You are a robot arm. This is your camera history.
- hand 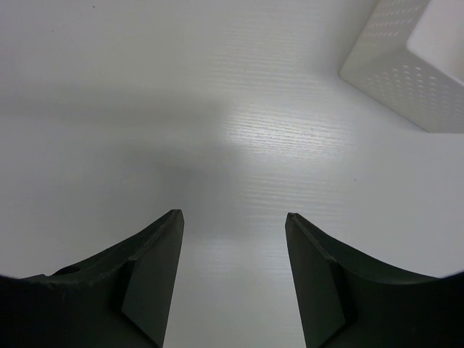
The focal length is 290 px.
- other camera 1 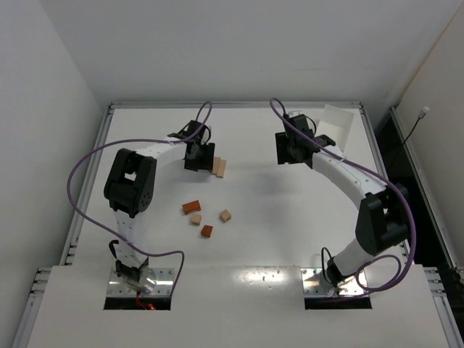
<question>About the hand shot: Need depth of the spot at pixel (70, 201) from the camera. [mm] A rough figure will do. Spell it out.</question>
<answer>Two hundred seventy-three millimetres</answer>
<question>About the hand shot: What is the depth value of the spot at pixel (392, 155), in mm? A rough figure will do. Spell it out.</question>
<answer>Two hundred ninety millimetres</answer>
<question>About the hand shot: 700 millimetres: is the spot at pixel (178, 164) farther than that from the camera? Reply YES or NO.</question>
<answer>NO</answer>
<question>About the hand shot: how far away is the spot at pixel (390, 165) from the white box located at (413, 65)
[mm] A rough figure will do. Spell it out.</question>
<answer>One hundred twenty-five millimetres</answer>
